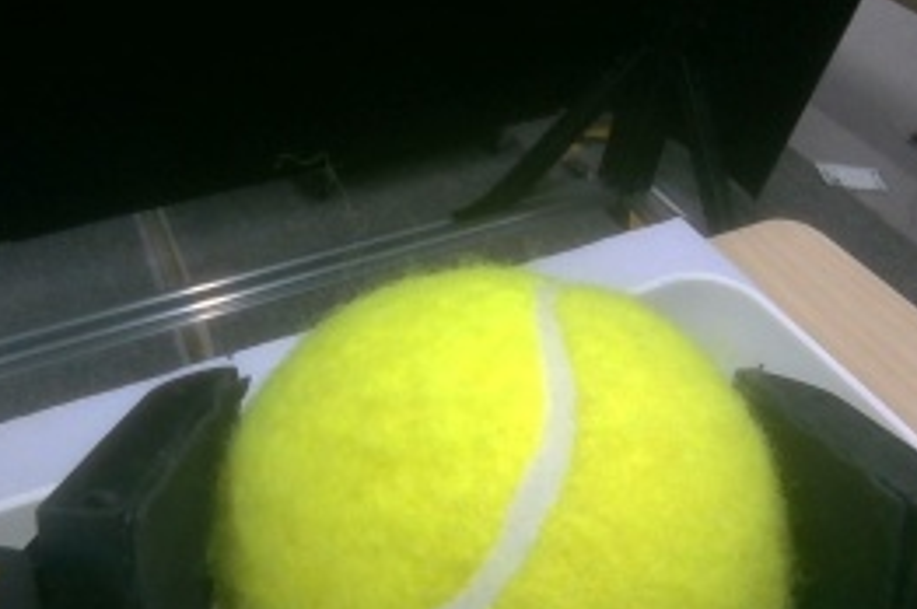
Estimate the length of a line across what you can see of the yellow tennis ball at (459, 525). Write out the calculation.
Physical size ≈ 6.1 cm
Edges: (215, 525), (785, 525)
Apparent size = 785 - 215 = 570 px
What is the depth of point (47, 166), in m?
1.15
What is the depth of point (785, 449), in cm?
8.6
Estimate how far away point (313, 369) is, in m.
0.08
